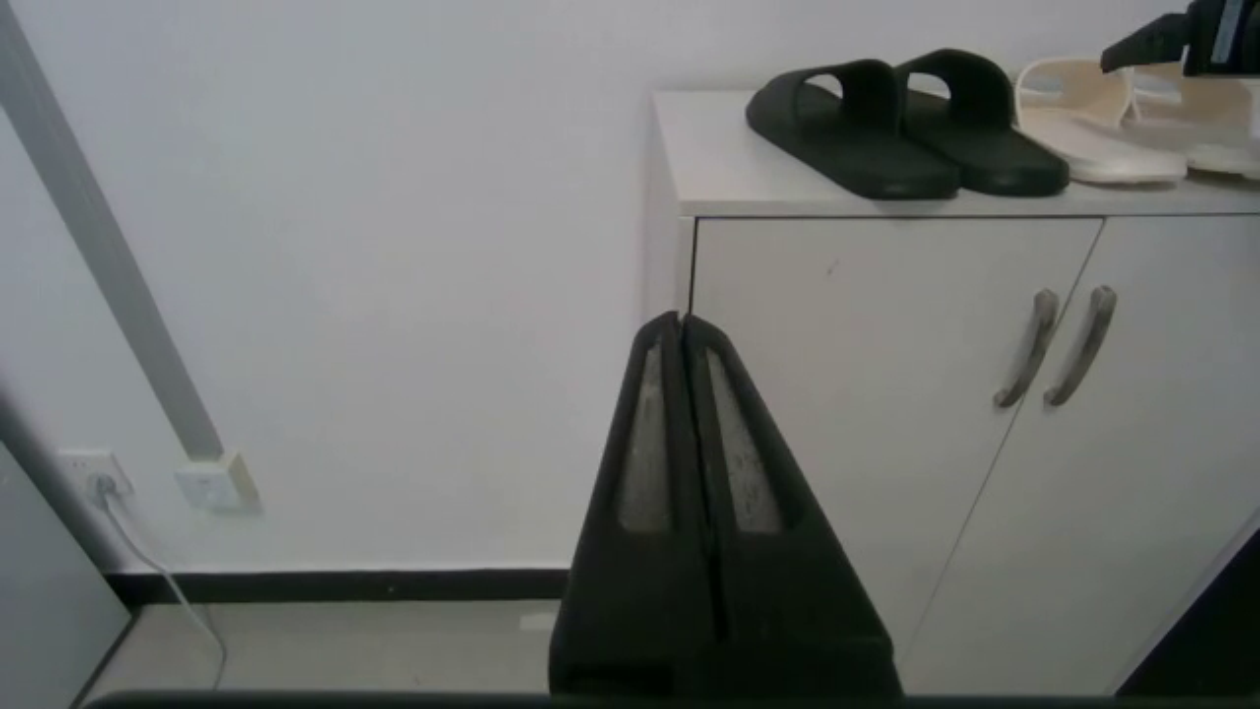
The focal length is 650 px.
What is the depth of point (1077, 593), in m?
0.497
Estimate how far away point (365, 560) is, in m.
0.782
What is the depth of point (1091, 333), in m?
0.346
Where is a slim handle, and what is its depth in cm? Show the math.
Pixel: (1060, 392)
Edges: (1056, 404), (1110, 290)
Apparent size = √((1110 - 1056)² + (404 - 290)²) = 126 px
True size ≈ 7.3 cm
Distance from the camera = focal length · true size / apparent size = 650 · 7.3 / 126 = 37.7 cm
